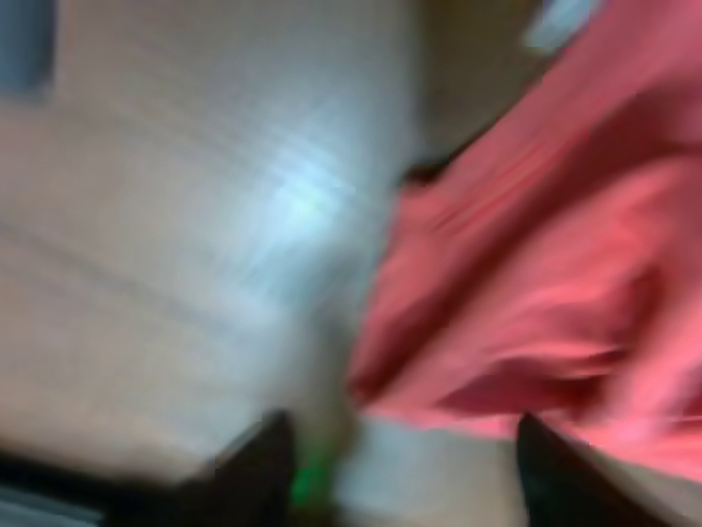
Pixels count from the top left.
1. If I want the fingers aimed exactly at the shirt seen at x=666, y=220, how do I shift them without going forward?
8.9 cm to the right, 1.5 cm up.
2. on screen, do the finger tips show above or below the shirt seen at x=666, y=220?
Below.
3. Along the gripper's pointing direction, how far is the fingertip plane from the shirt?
About 8.1 cm.
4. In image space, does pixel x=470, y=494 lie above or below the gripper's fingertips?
Below.
